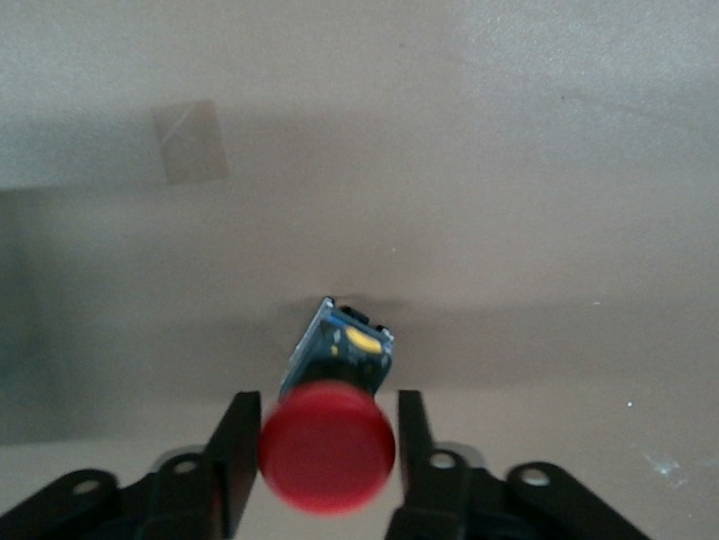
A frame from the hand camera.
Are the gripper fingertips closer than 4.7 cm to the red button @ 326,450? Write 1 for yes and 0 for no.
1
